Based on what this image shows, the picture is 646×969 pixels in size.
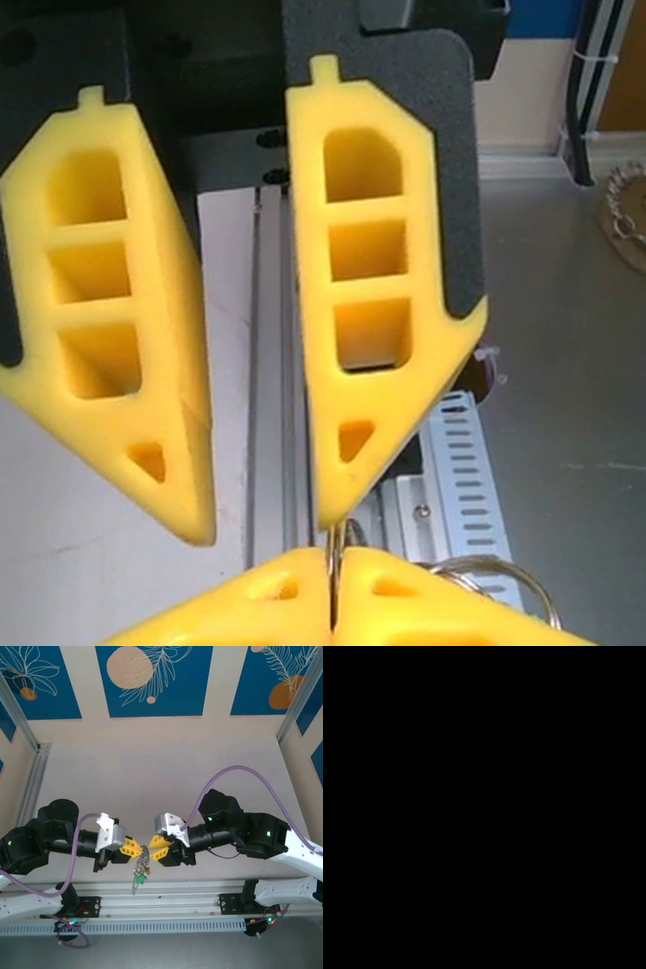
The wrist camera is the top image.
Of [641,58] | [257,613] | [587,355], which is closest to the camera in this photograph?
[257,613]

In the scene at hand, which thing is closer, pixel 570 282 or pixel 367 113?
pixel 367 113

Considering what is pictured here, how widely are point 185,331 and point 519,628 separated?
0.065 m

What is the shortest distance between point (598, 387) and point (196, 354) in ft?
1.726

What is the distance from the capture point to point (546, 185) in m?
0.772

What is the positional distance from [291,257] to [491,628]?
62.7 centimetres

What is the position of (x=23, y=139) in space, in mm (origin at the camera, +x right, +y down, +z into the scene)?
(-41, -25, 102)

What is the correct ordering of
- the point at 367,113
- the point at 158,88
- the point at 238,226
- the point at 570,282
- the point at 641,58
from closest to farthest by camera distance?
the point at 367,113
the point at 158,88
the point at 570,282
the point at 238,226
the point at 641,58

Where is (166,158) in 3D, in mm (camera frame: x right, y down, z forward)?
(-26, -27, 123)

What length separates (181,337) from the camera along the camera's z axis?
11.1 centimetres

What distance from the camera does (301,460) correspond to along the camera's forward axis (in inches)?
21.43

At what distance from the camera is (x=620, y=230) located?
28.01 inches

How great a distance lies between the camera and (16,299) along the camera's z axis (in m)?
0.102

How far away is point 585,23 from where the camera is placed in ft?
2.315

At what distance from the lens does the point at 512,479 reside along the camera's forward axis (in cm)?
53.3

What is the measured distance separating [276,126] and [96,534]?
1.386 feet

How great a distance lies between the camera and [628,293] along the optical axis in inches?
26.10

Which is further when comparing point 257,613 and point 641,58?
point 641,58

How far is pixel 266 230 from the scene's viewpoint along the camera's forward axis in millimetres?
718

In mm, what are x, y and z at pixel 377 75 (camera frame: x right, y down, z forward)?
(7, -34, 102)

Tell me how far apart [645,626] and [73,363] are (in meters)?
0.464

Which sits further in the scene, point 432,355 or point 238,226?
point 238,226

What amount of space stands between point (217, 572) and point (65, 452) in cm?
14.7
